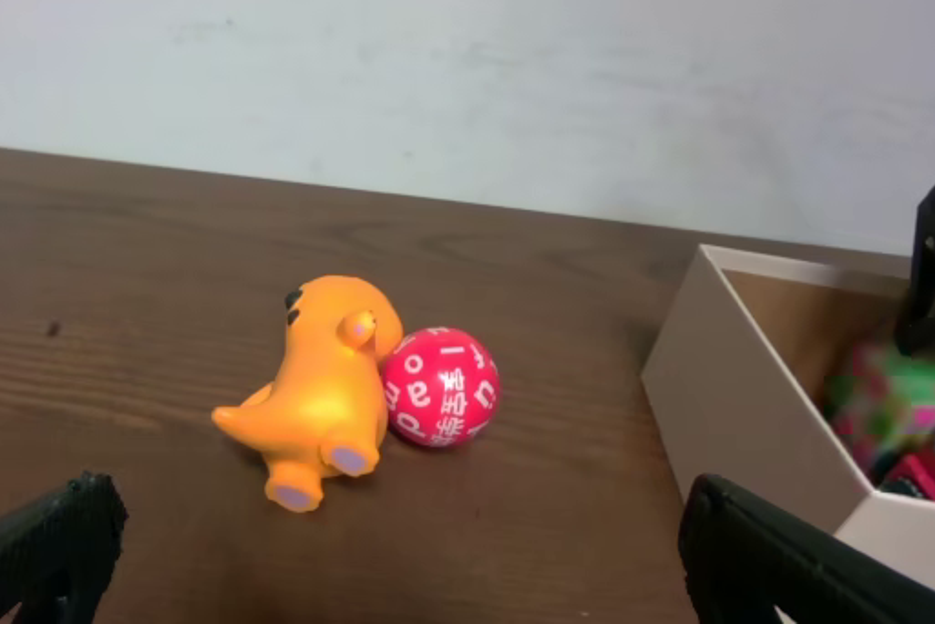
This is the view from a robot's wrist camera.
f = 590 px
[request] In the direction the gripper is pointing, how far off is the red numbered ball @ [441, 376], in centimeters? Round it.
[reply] 17 centimeters
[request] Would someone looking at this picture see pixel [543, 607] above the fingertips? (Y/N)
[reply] N
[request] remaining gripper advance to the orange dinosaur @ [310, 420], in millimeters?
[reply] 134 millimeters
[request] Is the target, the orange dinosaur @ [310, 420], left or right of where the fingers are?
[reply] left
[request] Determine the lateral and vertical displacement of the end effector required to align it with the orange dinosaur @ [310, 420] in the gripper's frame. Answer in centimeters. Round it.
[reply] 3 centimeters to the left, 9 centimeters down
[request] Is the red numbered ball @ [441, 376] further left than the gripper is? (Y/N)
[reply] N
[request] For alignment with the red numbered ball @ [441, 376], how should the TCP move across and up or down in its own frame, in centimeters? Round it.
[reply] 2 centimeters to the right, 9 centimeters down
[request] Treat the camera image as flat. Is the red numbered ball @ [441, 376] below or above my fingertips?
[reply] above
